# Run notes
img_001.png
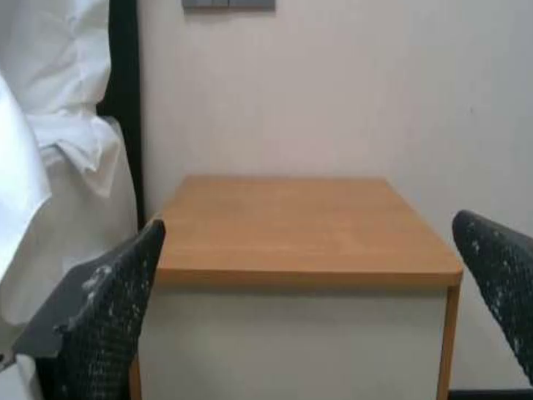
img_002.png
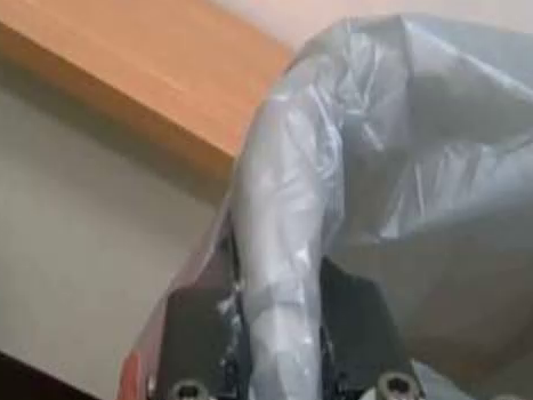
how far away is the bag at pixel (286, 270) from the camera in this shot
4.9 in

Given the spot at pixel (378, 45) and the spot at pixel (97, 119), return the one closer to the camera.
the spot at pixel (378, 45)

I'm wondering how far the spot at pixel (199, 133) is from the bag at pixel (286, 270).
7.5 in

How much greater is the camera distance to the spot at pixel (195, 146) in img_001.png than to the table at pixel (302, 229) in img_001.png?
8.9 in

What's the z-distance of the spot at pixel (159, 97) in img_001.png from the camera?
27.5 in

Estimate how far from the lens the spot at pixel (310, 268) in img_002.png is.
5.0 in

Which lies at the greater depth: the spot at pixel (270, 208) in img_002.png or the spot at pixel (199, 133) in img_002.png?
the spot at pixel (199, 133) in img_002.png

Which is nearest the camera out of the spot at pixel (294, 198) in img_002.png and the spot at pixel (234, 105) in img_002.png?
the spot at pixel (294, 198) in img_002.png

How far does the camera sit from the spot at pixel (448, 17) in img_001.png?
25.7 in

